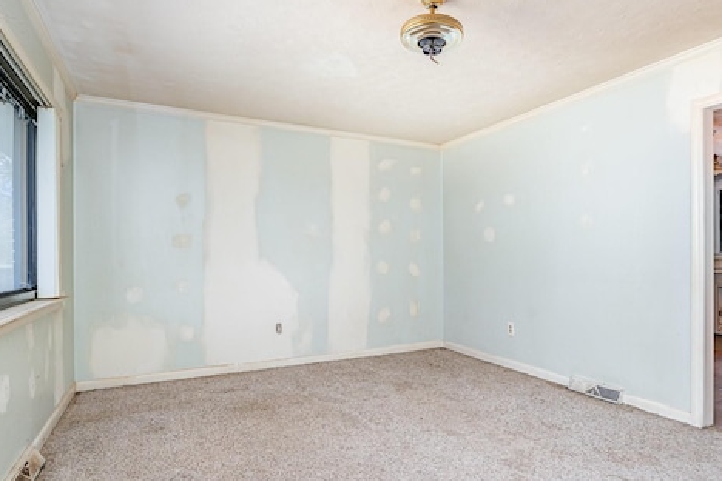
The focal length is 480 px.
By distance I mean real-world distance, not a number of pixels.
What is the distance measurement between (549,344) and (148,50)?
367 centimetres

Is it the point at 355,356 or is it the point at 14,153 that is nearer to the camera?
the point at 14,153

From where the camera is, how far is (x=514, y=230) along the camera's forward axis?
4391 mm

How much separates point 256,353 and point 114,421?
1.48 m

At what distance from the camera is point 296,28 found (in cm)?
277

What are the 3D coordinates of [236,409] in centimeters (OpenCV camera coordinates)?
(-86, 119, 346)

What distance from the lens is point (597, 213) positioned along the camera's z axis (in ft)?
11.7

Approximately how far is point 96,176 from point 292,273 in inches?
71.9

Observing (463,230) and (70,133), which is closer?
(70,133)

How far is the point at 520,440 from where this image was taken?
2.73 m

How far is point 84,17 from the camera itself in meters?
2.74

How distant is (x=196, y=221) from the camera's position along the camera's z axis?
174 inches

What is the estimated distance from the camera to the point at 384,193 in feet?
17.1

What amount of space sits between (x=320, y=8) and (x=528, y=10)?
1.08m

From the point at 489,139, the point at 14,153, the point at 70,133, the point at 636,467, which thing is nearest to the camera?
the point at 636,467

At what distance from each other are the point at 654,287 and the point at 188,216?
3766mm

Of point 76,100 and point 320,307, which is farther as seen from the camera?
point 320,307

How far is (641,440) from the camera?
2659mm

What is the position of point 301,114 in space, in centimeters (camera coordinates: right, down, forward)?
(-52, -114, 445)

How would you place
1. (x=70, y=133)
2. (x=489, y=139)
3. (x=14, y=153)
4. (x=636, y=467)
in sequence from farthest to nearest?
(x=489, y=139) → (x=70, y=133) → (x=14, y=153) → (x=636, y=467)

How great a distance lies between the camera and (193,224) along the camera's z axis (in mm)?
4425

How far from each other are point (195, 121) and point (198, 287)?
1.48m

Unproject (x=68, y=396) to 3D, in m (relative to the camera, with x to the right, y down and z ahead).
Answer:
(-2.13, 1.15, 3.71)
